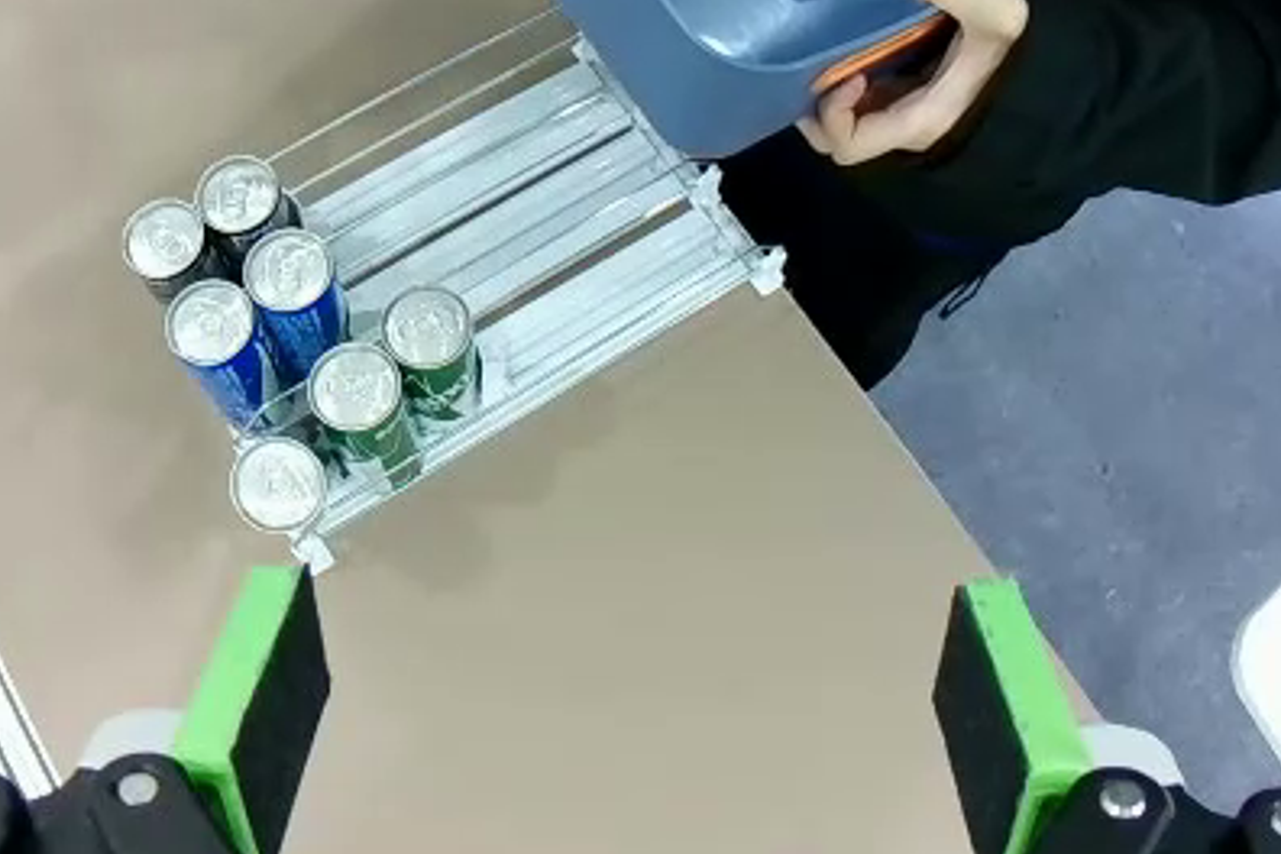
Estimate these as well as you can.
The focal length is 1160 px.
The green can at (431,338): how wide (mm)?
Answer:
45
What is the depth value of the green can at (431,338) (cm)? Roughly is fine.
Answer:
64
